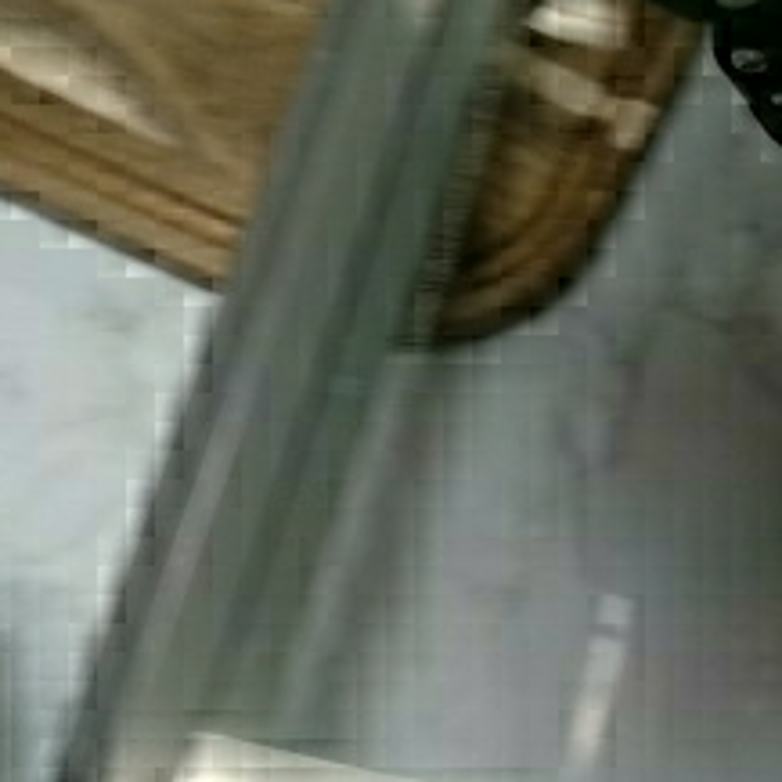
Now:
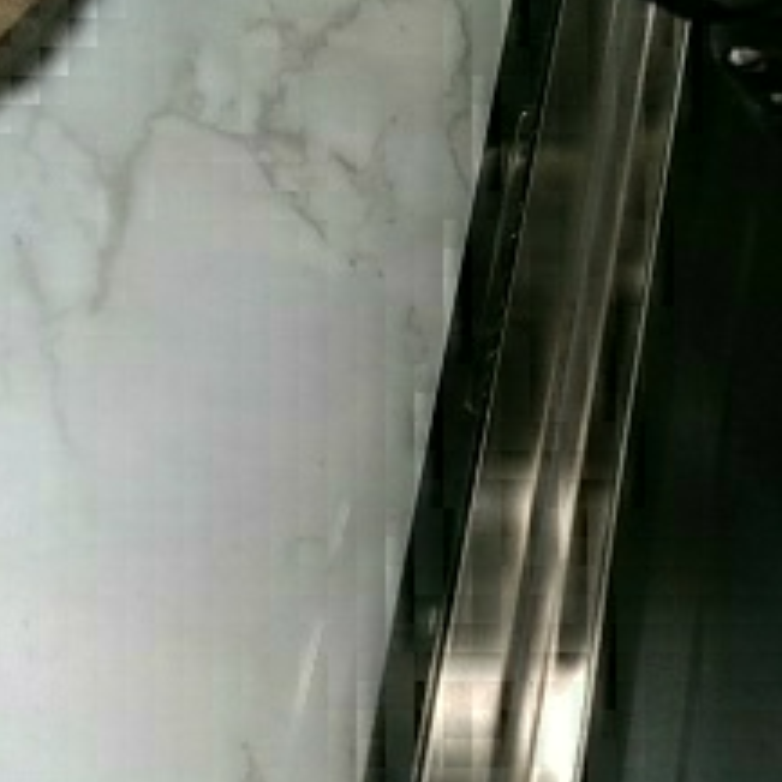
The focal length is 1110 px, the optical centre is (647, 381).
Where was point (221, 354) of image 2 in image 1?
[703, 504]
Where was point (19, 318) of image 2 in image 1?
[560, 474]
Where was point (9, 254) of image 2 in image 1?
[553, 423]
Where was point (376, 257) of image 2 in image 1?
out of view
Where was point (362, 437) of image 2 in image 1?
out of view
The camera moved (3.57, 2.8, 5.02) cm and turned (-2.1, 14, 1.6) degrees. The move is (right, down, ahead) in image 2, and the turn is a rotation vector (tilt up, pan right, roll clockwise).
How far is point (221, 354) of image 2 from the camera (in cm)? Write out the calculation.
Same point in image 1: (703, 504)
Lens distortion: small
Corrected for the turn = (703, 504) rotated by (2.1, -14, -1.6) degrees = (432, 467)
Shift in x = 432 - 221 = 211 px
Pixels from centre = 432 - 647 = -215 px
Depth = (focal length * move right - pixels from centre * move ahead) / shift = (1110 * 3.57 - (-215) * 5.02) / 211 = (3962.7 - (-1079.3)) / 211 = 5042 / 211 = 23.9 cm
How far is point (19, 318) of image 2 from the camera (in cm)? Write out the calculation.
Same point in image 1: (560, 474)
Lens distortion: small
Corrected for the turn = (560, 474) rotated by (2.1, -14, -1.6) degrees = (279, 443)
Shift in x = 279 - 19 = 260 px
Pixels from centre = 279 - 647 = -368 px
Depth = (focal length * move right - pixels from centre * move ahead) / shift = (1110 * 3.57 - (-368) * 5.02) / 260 = (3962.7 - (-1847.36)) / 260 = 5810.06 / 260 = 22.3 cm
